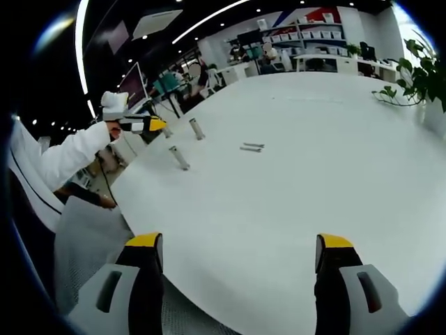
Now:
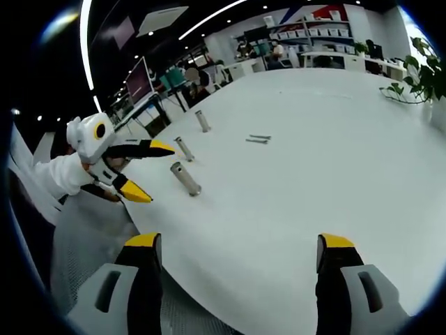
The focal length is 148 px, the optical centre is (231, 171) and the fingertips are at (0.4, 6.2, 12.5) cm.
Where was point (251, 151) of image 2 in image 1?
[245, 159]
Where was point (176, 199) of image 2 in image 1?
[172, 206]
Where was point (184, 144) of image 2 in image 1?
[179, 153]
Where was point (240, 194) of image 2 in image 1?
[235, 201]
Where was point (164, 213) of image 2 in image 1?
[161, 219]
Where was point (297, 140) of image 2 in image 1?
[290, 147]
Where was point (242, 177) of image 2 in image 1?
[237, 185]
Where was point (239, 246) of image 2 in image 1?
[235, 251]
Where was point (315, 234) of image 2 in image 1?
[312, 236]
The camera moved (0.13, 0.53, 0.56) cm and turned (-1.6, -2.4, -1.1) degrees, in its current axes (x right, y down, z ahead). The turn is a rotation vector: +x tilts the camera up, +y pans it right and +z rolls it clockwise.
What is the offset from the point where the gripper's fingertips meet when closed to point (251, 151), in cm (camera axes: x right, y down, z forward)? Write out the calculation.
In image 1: (245, 159)
Lens distortion: small
With the camera's turn undone = (245, 159) rotated by (1.6, 2.4, 1.1) degrees = (252, 155)
Parallax in y = 155 - 151 = 4 px, too small to triangulate
Depth by eye: about 27.9 cm
Right of the camera = (x - centre x) * depth / focal length = (251 - 231) * 27.9 / 148 = 3.8 cm
Down from the camera = (y - centre y) * depth / focal length = (151 - 171) * 27.9 / 148 = -3.8 cm
From the fingertips = (right, down, depth) - fingertips = (3.8, -3.8, 27.9) - (0.4, 6.2, 12.5) = (3.4, -10.0, 15.4) cm
Between the fingers? no
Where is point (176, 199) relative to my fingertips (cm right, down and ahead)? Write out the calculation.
In image 1: (172, 206)
Lens distortion: small
With the camera's turn undone = (172, 206) rotated by (1.6, 2.4, 1.1) degrees = (179, 200)
Parallax in x = 179 - 176 = 3 px, too small to triangulate
Depth by eye: about 25.6 cm
Right of the camera: about -10.1 cm
Down from the camera: about 5.3 cm
From the fingertips = (right, down, depth) - fingertips = (-10.1, 5.3, 25.6) - (0.4, 6.2, 12.5) = (-10.5, -0.9, 13.1) cm
Between the fingers? no
